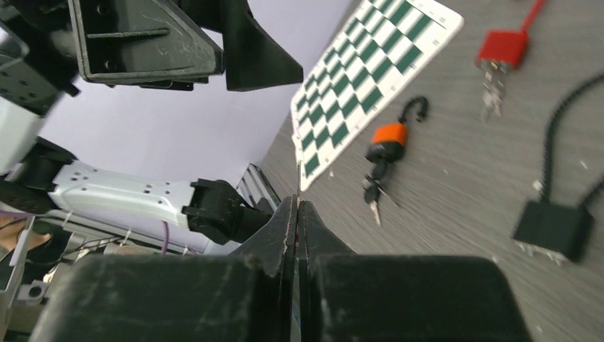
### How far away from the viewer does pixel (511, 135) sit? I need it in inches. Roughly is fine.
10 inches.

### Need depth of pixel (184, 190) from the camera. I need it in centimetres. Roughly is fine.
48 centimetres.

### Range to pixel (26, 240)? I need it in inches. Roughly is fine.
25 inches.

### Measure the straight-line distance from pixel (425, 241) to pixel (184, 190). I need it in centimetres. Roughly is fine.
36 centimetres.

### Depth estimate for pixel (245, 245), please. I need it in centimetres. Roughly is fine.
9 centimetres.

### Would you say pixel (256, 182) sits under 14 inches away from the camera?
No.

